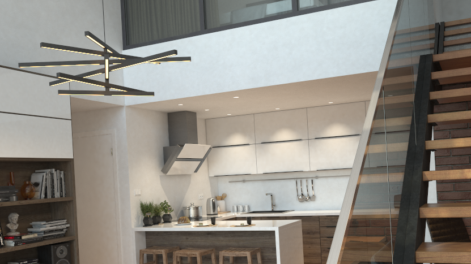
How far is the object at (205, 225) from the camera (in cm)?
611.9
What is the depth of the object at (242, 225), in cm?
586.7
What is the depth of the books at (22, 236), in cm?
460.2
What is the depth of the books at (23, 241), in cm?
458.2
